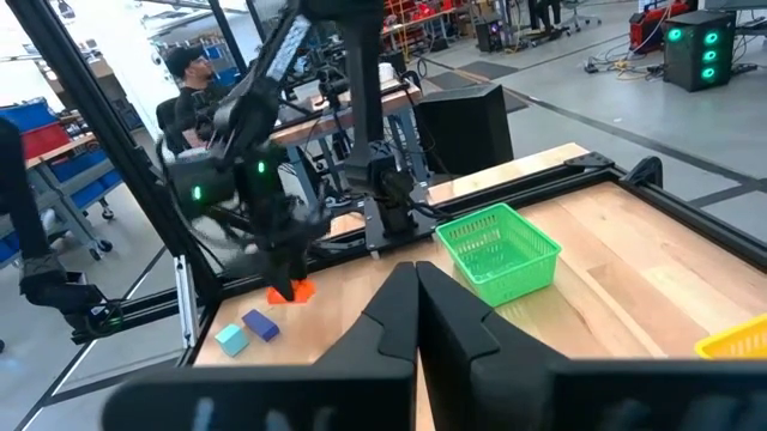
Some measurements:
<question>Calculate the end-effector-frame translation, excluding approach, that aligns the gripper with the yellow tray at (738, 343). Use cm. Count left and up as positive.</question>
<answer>(-27.0, -14.7)</answer>
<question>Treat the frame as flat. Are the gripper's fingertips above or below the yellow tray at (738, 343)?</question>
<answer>above</answer>
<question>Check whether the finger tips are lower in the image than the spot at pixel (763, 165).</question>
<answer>yes</answer>
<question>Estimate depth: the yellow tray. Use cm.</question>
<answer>30.1</answer>
